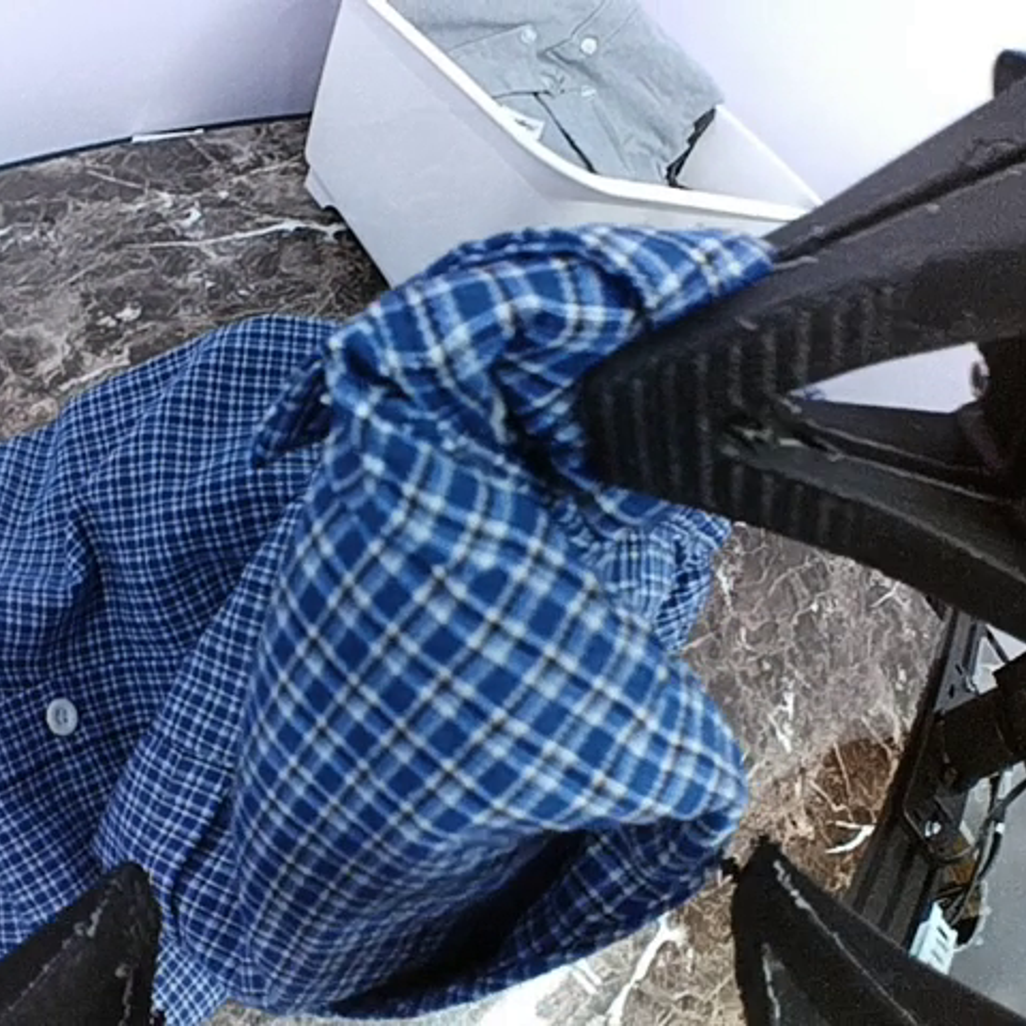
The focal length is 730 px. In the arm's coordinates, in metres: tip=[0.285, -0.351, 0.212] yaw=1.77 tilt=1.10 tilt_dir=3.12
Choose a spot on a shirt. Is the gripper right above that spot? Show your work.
Shirt: at (300, 631)
Where the gripper would land: (447, 903)
Offset right in the picture ≈ -0.028 m
Offset up in the picture ≈ 0.026 m
Picture right, in the arm's axes = (cos(yaw), sin(yaw)) = (cos(1.77), sin(1.77)) = (-0.198, 0.980)
Picture up, in the arm's axes = (-sin(yaw), cos(yaw)) = (-0.980, -0.198)
Move = offset right × picture right + offset up × picture up = -0.028 × (-0.198, 0.980) + 0.026 × (-0.980, -0.198) = (-0.020, -0.033) m
Goal = tip + move = (0.285, -0.351) + (-0.020, -0.033) = (0.265, -0.384) m
Length of the move = √((-0.020)² + (-0.033)²) = 0.039 m
Lined up (within 0.02 m)? 0.039 ≥ 0.02, so no
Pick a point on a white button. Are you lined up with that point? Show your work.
White button: at (60, 714)
Where the gripper would land: (447, 903)
Offset right in the picture ≈ -0.074 m
Offset up in the picture ≈ 0.063 m
Picture right, in the arm's axes = (cos(yaw), sin(yaw)) = (cos(1.77), sin(1.77)) = (-0.198, 0.980)
Picture up, in the arm's axes = (-sin(yaw), cos(yaw)) = (-0.980, -0.198)
Move = offset right × picture right + offset up × picture up = -0.074 × (-0.198, 0.980) + 0.063 × (-0.980, -0.198) = (-0.047, -0.085) m
Goal = tip + move = (0.285, -0.351) + (-0.047, -0.085) = (0.238, -0.436) m
Length of the move = √((-0.047)² + (-0.085)²) = 0.097 m
Lined up (within 0.02 m)? 0.097 ≥ 0.02, so no
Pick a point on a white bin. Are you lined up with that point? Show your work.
White bin: at (417, 159)
Where the gripper would land: (447, 903)
Offset right in the picture ≈ 0.025 m, after correcting for the viewing angle (in raw pixels, the point is left of the landing spot)
Offset up in the picture ≈ 0.380 m
Picture right, in the arm's axes = (cos(yaw), sin(yaw)) = (cos(1.77), sin(1.77)) = (-0.198, 0.980)
Picture up, in the arm's axes = (-sin(yaw), cos(yaw)) = (-0.980, -0.198)
Move = offset right × picture right + offset up × picture up = 0.025 × (-0.198, 0.980) + 0.380 × (-0.980, -0.198) = (-0.377, -0.051) m
Goal = tip + move = (0.285, -0.351) + (-0.377, -0.051) = (-0.092, -0.402) m
Length of the move = √((-0.377)² + (-0.051)²) = 0.380 m
Lined up (within 0.02 m)? 0.380 ≥ 0.02, so no
